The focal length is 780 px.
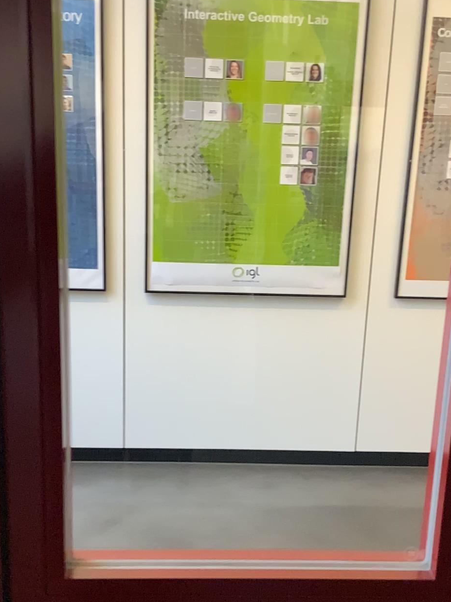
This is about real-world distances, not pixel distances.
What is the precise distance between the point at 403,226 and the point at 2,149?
9.64 ft

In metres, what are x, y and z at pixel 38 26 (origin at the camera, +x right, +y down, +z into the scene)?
(-0.17, -0.24, 0.70)

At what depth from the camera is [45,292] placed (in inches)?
29.7

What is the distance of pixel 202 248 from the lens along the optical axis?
343cm

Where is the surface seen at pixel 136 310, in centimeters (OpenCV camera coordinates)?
(-39, 4, 341)

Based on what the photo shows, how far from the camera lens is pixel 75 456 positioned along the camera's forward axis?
3521 mm

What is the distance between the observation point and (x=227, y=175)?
11.1 ft

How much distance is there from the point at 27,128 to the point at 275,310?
287 cm

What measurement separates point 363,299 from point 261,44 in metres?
1.20

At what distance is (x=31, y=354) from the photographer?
769mm

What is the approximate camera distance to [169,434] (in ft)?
12.0

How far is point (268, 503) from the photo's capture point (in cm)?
334

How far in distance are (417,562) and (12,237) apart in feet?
1.89

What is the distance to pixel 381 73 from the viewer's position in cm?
334

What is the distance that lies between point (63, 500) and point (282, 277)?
6.70 feet

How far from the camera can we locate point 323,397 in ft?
12.0

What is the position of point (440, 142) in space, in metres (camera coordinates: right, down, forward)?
(0.94, -0.69, 3.41)

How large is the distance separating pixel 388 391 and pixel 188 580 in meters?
2.96
